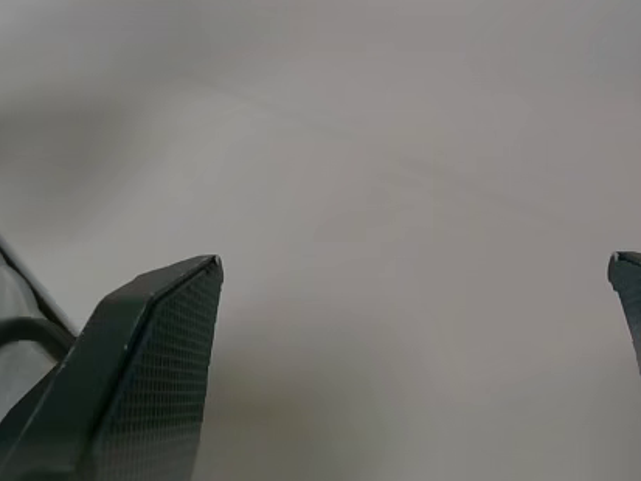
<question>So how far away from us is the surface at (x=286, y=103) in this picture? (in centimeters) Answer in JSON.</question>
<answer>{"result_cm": 38.6}</answer>
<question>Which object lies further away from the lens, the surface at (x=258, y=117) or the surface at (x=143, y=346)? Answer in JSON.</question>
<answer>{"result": "surface at (x=258, y=117)"}</answer>
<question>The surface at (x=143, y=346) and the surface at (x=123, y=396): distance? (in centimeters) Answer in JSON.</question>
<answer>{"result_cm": 0.7}</answer>
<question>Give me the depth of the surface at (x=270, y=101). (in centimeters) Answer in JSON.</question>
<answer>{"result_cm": 38.9}</answer>
